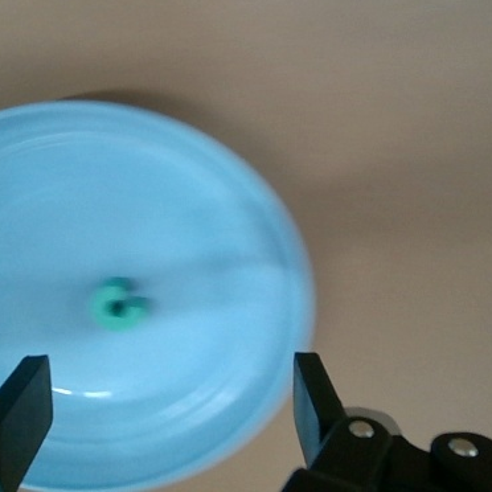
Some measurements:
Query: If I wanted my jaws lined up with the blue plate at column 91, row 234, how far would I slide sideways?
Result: To line the gripper up with the blue plate, it needs to move 1.7 inches to the left.
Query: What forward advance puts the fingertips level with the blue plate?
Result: The approach-axis offset between the TCP and the blue plate is 2.9 inches.
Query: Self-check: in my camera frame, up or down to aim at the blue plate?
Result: The gripper, to aim squarely at the blue plate, must move in the image up.
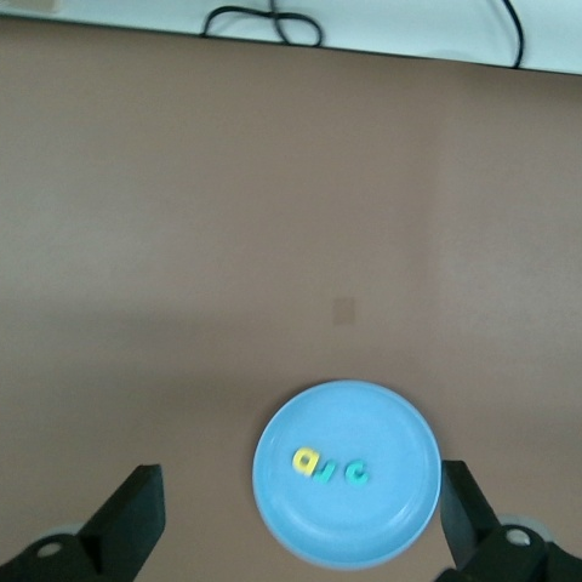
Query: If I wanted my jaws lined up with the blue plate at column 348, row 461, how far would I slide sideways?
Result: To line the gripper up with the blue plate, it needs to move 1.0 inches to the right.
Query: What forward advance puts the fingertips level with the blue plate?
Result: The approach-axis offset between the TCP and the blue plate is 13.2 inches.
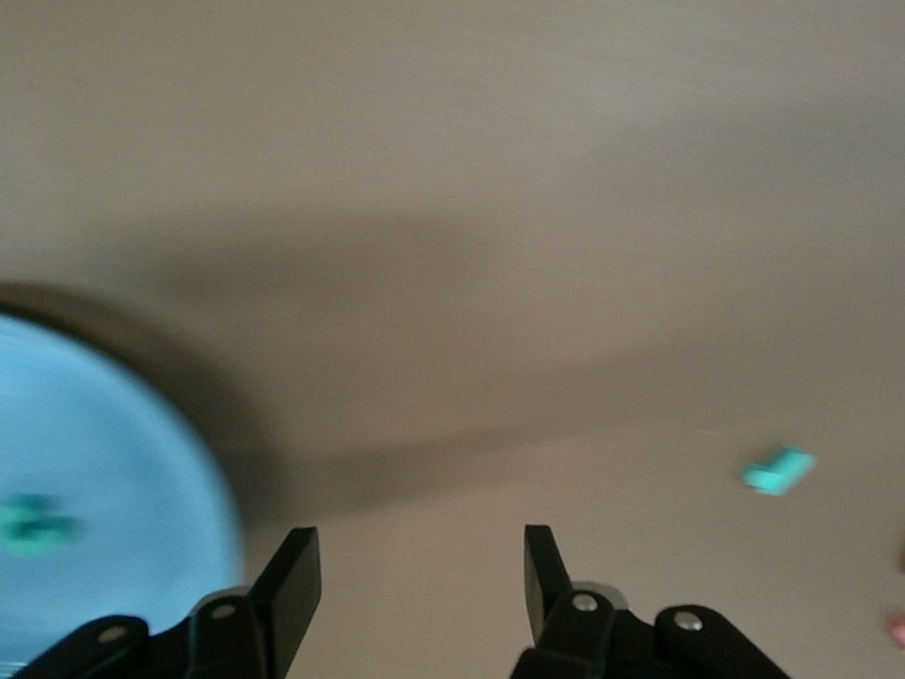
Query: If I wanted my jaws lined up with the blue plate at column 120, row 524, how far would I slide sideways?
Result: To line the gripper up with the blue plate, it needs to move 5.2 inches to the left.
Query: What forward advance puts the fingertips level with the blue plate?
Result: The approach-axis offset between the TCP and the blue plate is 2.6 inches.
